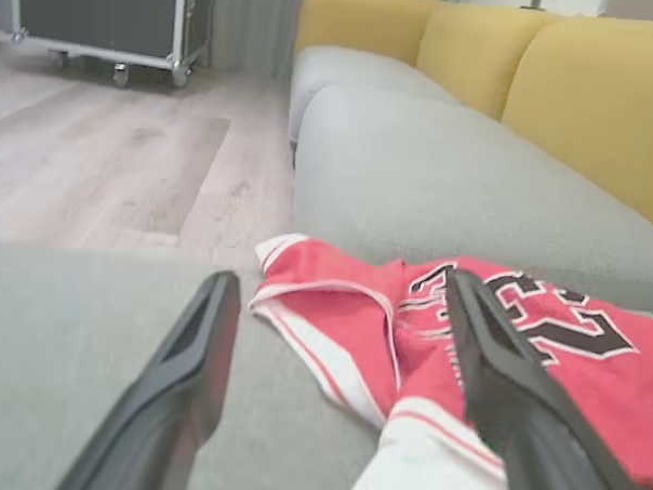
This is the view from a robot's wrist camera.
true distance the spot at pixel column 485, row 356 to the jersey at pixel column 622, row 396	0.277 m
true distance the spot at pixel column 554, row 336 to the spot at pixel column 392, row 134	0.689 m
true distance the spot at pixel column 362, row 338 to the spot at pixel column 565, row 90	1.219 m
